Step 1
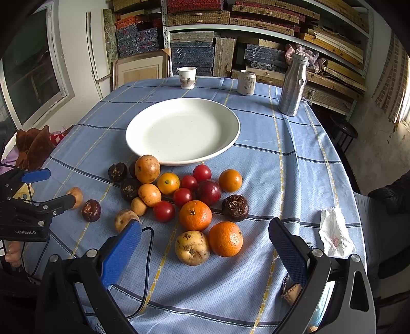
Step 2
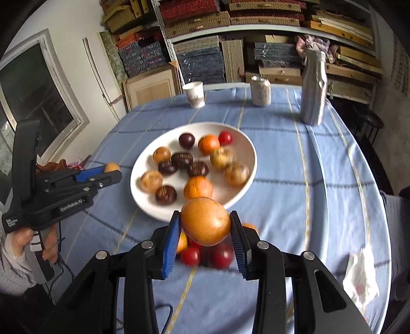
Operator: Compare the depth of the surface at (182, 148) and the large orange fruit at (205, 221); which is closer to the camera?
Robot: large orange fruit at (205, 221)
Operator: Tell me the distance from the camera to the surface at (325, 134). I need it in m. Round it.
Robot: 0.31
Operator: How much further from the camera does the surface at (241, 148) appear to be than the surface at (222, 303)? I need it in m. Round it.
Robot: 0.15
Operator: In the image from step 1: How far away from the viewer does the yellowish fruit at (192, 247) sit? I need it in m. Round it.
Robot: 0.17
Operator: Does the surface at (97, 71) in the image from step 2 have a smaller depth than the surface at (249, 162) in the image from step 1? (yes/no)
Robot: no
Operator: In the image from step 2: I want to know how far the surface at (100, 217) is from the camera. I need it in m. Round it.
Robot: 0.30
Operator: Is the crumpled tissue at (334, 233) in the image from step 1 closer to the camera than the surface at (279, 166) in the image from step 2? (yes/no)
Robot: yes
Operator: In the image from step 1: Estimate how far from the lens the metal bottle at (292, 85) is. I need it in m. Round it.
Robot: 0.37
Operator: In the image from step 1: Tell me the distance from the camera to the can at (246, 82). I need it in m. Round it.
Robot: 0.47
